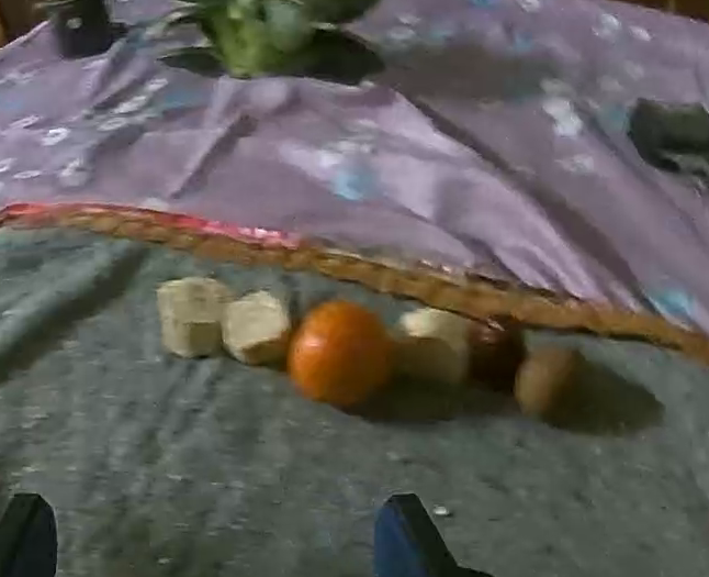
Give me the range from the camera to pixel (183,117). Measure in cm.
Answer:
43 centimeters
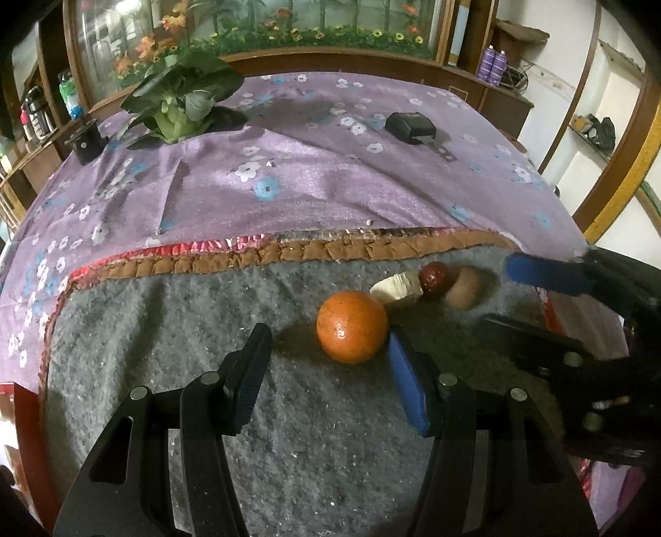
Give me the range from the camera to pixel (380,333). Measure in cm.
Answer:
11 centimeters
